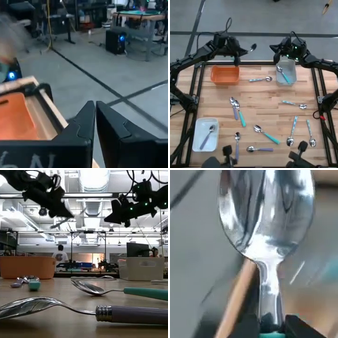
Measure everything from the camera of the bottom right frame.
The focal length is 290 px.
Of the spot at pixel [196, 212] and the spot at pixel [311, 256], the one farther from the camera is the spot at pixel [196, 212].
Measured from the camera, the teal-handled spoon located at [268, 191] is 11.3 cm away.
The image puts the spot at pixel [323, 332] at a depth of 38.5 cm.
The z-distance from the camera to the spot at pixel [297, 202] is 11.4 cm.
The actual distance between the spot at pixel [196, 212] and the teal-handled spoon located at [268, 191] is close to 202.7 cm.
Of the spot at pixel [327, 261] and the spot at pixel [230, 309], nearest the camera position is the spot at pixel [230, 309].
